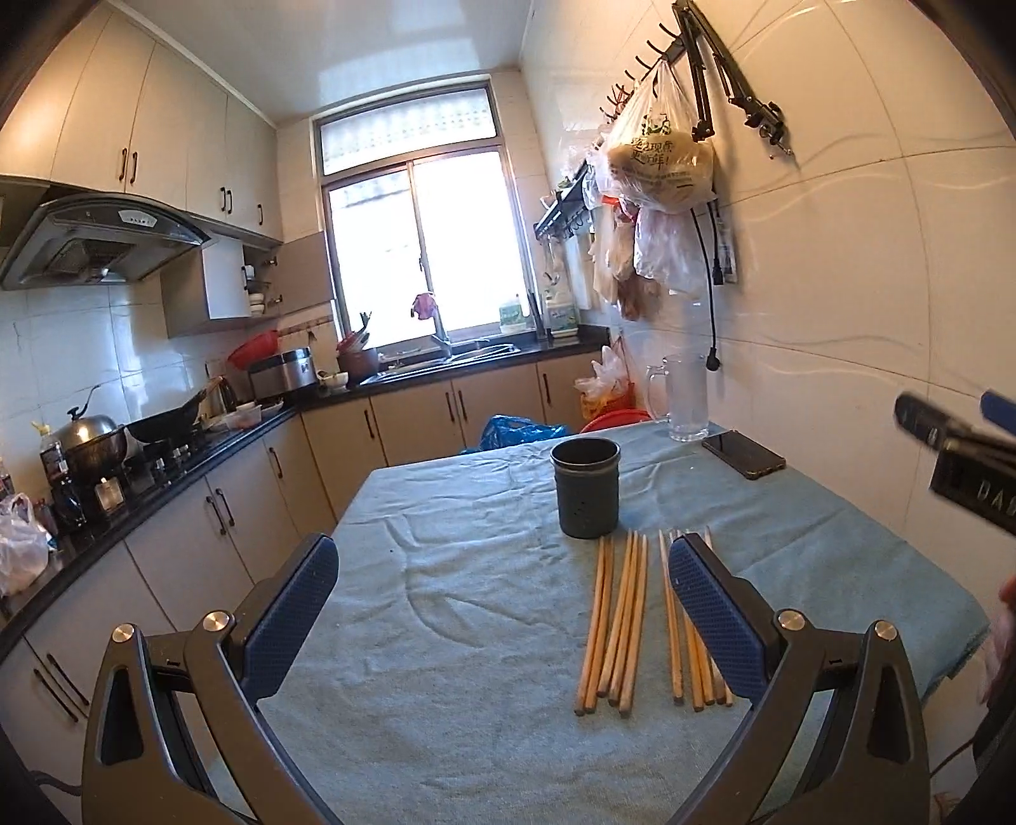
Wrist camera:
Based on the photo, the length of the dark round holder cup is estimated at 126 millimetres.
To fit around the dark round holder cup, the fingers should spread 74 millimetres.
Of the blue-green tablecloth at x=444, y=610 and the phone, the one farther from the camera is the phone.
